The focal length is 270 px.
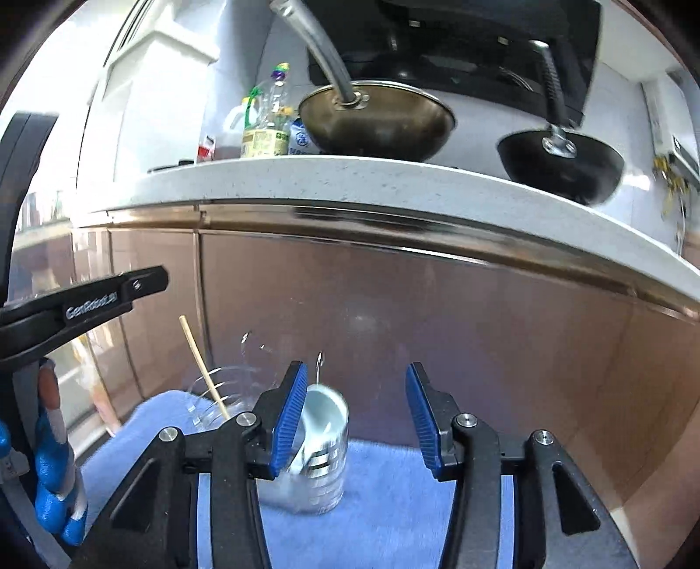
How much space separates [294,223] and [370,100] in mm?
266

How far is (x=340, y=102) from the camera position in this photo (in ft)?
1.136

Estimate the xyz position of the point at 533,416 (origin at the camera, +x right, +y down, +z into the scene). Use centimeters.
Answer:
(23.6, 15.7, 27.7)

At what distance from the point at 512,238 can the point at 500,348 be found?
4.64 inches

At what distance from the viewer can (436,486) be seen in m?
0.256

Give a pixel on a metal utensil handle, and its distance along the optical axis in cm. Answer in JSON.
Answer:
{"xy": [320, 363], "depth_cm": 30.4}

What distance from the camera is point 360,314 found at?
277 millimetres

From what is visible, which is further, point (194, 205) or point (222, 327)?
point (222, 327)

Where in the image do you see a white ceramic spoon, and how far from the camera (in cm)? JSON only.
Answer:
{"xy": [301, 459], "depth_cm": 18.3}

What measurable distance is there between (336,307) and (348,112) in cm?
32.9

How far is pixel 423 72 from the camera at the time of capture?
0.564 metres

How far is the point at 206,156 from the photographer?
1.804 feet

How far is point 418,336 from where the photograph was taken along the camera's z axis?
27.3cm

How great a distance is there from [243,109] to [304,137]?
0.617 feet

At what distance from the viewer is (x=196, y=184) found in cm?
25.7

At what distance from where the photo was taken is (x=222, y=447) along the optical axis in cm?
6.0

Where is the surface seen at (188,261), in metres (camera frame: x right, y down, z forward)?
(-0.218, -0.048, 0.301)

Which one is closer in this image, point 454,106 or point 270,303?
point 270,303

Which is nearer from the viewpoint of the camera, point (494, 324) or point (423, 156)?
point (494, 324)
